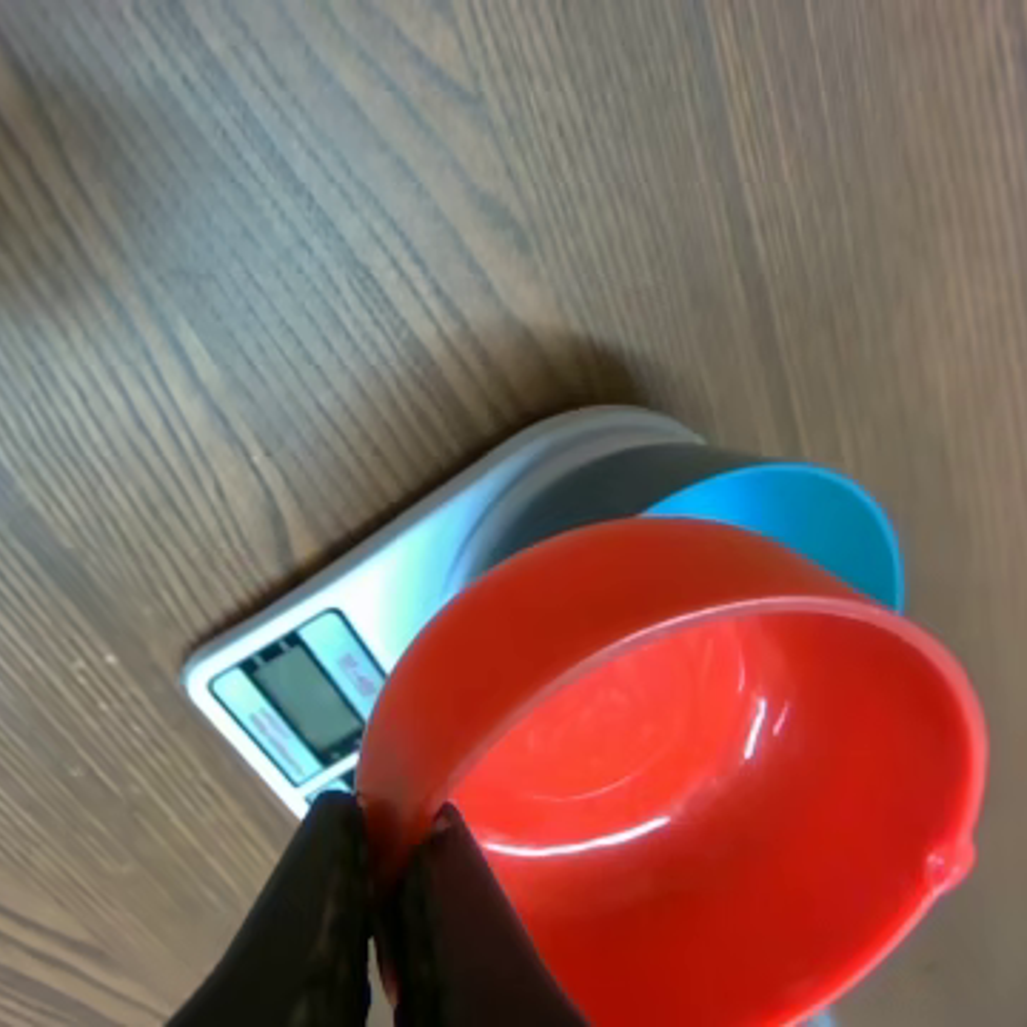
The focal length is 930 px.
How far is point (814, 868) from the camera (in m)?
0.13
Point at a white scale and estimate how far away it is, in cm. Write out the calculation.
Position in the image: (286, 680)
Edges: (237, 752), (612, 409)
Apparent size = √((612 - 237)² + (752 - 409)²) = 508 px
Physical size ≈ 19.1 cm
Depth = focal length × physical size / apparent size = 930 × 19.1 / 508 = 35.0 cm
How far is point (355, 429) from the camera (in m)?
0.33
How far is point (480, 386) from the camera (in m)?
0.34
